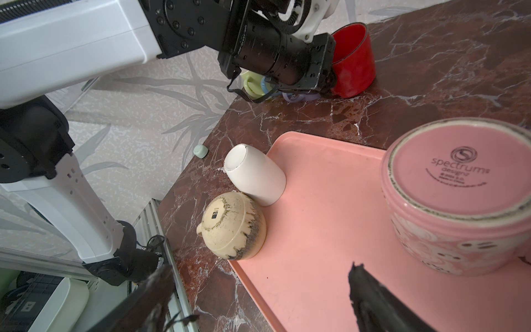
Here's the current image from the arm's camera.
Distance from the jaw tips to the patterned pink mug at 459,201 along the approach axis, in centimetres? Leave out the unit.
3.3

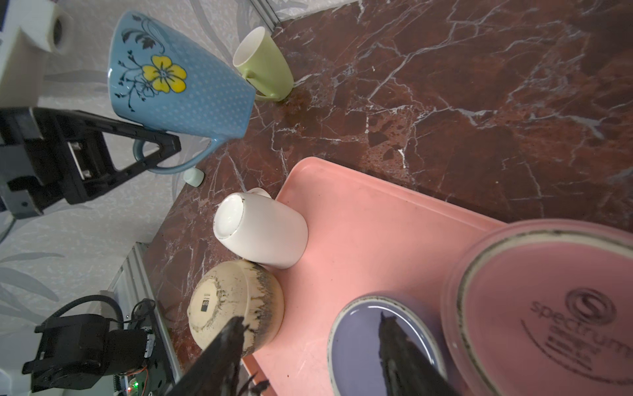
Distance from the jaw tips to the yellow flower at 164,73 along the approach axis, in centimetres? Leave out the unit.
13.0

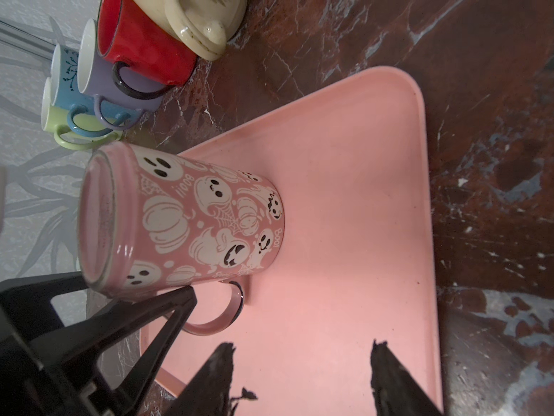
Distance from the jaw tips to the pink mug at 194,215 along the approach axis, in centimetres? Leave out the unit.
6.3

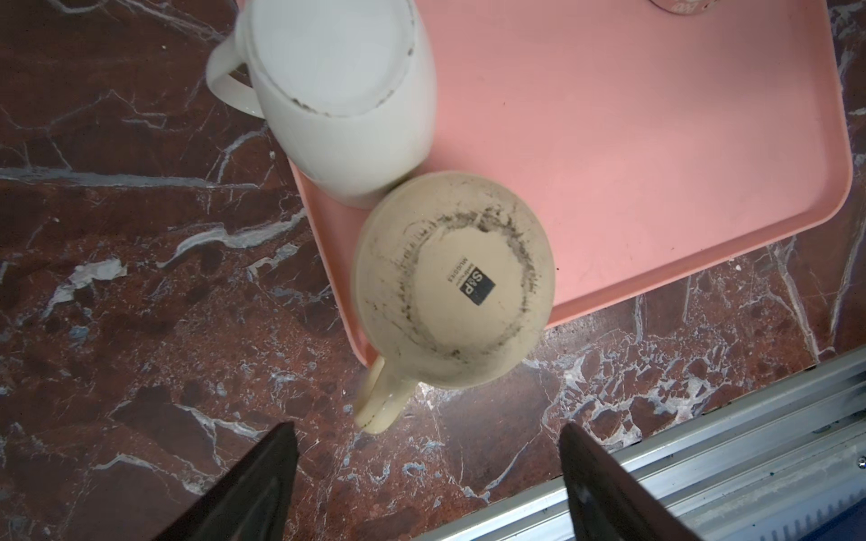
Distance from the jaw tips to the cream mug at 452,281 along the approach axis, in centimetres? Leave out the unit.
4.0

